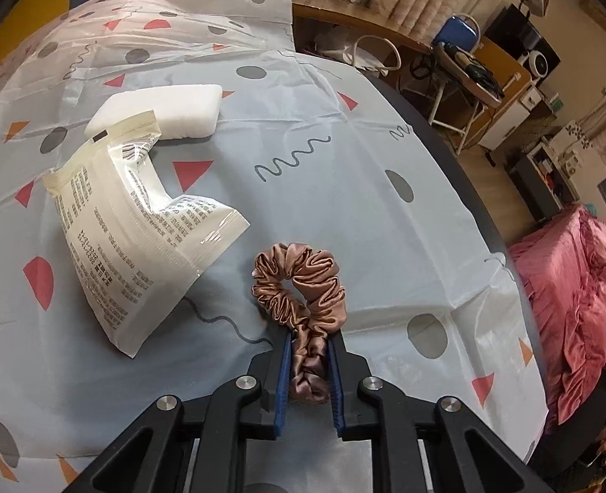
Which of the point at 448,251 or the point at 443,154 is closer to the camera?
the point at 448,251

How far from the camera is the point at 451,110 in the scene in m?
1.29

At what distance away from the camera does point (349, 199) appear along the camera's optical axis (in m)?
0.17

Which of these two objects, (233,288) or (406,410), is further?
(233,288)

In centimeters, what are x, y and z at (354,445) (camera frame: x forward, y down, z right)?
(10.0, 10.0, 2.6)

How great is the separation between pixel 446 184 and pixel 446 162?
4.6 cm

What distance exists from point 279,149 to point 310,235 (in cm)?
7.1

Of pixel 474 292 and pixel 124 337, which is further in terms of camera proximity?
pixel 474 292

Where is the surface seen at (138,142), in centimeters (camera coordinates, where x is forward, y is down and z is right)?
(11.4, -6.0, -9.2)

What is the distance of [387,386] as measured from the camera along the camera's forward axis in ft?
0.23

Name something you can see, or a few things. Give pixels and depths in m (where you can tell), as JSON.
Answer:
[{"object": "patterned bedsheet", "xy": [356, 172], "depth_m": 0.185}, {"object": "brown satin scrunchie", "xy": [301, 286], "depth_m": 0.107}, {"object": "pink quilt", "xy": [588, 290]}, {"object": "desk", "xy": [498, 55]}, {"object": "white sponge block", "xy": [167, 111], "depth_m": 0.139}, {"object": "white plastic packet", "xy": [133, 239], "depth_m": 0.093}]

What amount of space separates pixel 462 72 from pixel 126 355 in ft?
4.63

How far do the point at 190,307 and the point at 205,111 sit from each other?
126 mm

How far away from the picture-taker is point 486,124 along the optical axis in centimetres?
120.5

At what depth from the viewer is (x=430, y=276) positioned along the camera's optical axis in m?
0.16

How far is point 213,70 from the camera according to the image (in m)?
0.21

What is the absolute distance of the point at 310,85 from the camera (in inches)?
8.98

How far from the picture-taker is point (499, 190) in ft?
4.52
